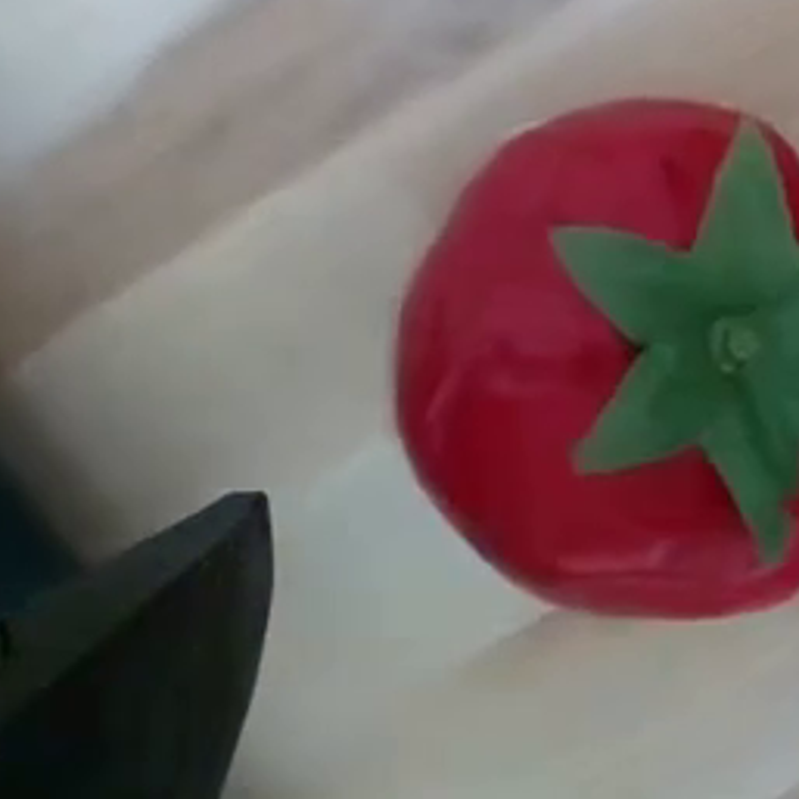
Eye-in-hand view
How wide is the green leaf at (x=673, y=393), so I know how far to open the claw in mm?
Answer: 10 mm
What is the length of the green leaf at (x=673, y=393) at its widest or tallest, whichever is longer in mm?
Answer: 17 mm
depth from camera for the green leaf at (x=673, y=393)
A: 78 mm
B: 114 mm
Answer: B
